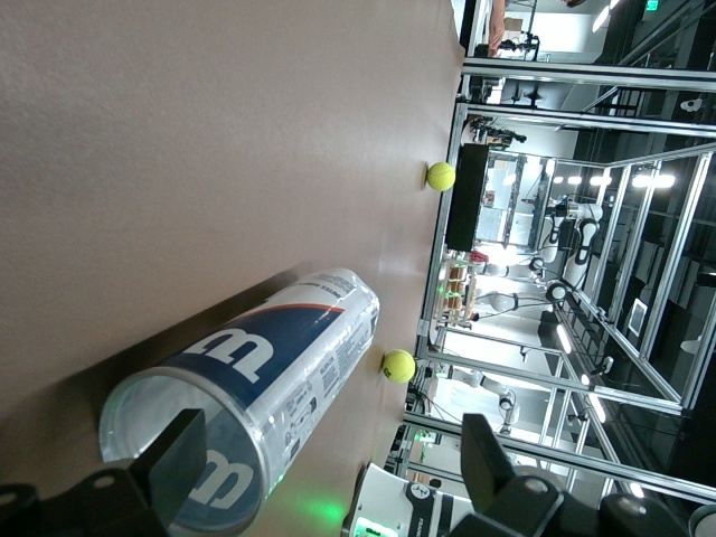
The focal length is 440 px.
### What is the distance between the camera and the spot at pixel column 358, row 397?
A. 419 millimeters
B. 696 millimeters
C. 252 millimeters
B

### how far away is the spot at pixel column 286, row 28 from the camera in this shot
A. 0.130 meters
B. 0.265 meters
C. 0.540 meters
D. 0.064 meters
B

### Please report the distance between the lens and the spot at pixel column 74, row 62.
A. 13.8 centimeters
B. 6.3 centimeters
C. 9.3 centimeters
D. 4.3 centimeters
A

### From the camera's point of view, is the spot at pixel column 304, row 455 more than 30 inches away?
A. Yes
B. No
B

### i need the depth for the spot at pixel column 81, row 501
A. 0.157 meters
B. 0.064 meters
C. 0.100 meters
C

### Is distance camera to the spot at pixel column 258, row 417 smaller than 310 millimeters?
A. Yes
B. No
A

